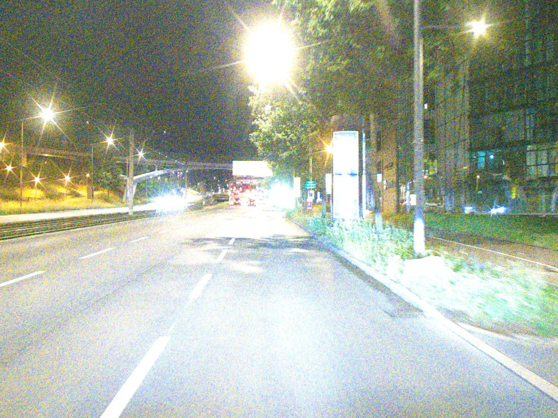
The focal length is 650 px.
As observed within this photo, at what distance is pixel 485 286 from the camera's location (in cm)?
900

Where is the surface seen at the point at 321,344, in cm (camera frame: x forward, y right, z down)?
(675, 45, 134)

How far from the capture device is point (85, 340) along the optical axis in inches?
268

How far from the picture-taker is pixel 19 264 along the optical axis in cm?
1381

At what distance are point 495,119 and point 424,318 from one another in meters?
61.8

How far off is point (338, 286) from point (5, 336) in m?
5.88

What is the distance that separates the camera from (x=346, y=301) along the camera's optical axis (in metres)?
9.68

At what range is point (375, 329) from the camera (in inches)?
299

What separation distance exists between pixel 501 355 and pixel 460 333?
3.84 feet

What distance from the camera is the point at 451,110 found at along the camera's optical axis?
6884 centimetres

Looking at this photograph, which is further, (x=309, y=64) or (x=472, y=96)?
(x=472, y=96)

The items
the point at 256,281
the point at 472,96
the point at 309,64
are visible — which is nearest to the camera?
the point at 256,281

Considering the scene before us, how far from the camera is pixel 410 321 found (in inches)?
320

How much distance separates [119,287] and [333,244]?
37.1 feet

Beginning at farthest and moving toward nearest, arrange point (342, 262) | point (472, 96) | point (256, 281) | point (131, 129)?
point (472, 96)
point (131, 129)
point (342, 262)
point (256, 281)

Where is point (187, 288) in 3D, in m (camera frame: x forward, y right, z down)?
(10.79, -1.51, 1.25)

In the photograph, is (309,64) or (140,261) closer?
(140,261)

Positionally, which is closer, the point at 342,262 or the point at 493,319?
the point at 493,319

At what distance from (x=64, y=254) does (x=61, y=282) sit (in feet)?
17.5

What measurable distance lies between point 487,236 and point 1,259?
16344mm

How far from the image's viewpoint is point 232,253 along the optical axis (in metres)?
17.8

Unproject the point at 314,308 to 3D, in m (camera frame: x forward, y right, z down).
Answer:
(9.08, 0.50, 1.33)

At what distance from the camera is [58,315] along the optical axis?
8037mm
